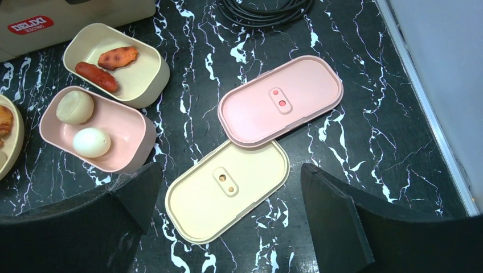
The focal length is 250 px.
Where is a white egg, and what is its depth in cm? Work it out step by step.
Position in the image: (91, 142)
Opposite edges: (91, 127), (91, 158)
Apparent size = 158 − 127 = 31 px
Physical size ≈ 4.7 cm
Distance from the camera = focal length × physical size ÷ apparent size = 250 × 4.7 ÷ 31 = 37.9 cm
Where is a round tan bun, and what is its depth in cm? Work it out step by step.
Position in the image: (74, 107)
Opposite edges: (65, 123), (86, 93)
Apparent size = √((86 − 65)² + (123 − 93)²) = 37 px
Physical size ≈ 5.9 cm
Distance from the camera = focal length × physical size ÷ apparent size = 250 × 5.9 ÷ 37 = 39.9 cm
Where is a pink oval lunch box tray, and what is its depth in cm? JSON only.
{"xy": [122, 122], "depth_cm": 41.3}
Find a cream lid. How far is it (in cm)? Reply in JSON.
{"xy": [250, 170], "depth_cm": 35.6}
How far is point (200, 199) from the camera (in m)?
0.356
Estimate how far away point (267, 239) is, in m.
0.334
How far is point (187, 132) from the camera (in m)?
0.395
